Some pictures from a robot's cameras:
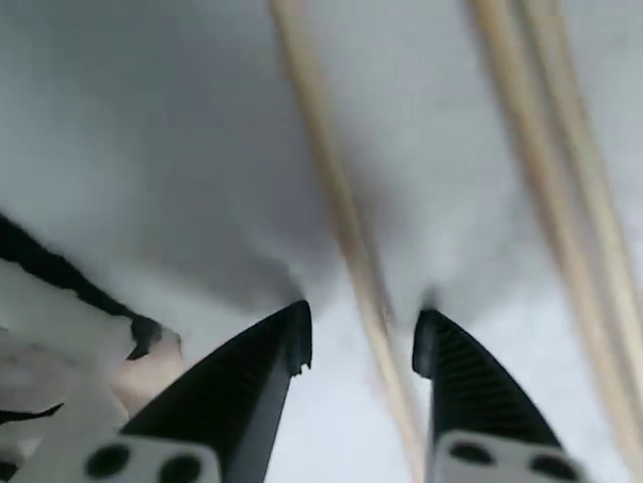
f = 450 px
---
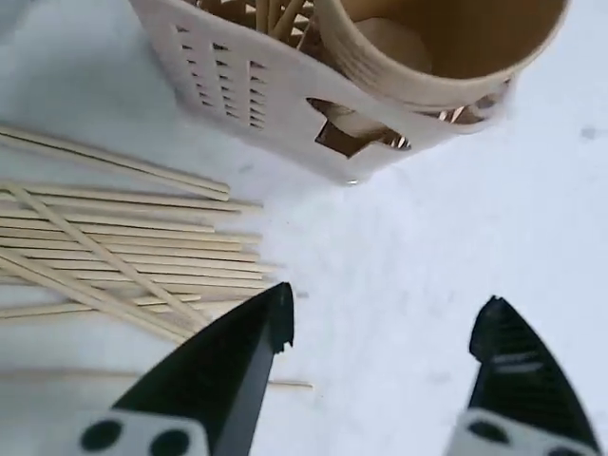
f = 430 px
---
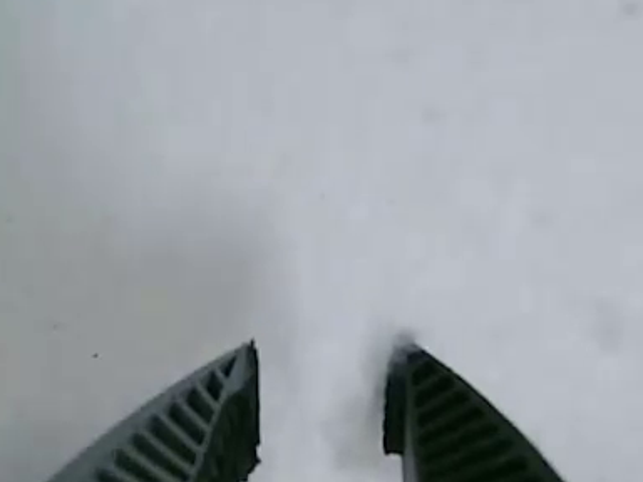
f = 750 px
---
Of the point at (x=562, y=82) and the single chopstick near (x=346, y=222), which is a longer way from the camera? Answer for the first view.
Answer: The single chopstick near (x=346, y=222), by depth.
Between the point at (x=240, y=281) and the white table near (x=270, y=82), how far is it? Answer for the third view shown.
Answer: approx 5.5 cm
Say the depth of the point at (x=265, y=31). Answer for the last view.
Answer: Around 20.4 cm.
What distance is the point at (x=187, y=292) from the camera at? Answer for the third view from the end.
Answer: Looks like 14.1 cm.
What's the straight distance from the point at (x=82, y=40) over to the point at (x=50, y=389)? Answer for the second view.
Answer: approx 21.9 cm
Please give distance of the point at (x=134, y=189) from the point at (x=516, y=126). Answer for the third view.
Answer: I'd say 9.9 cm.
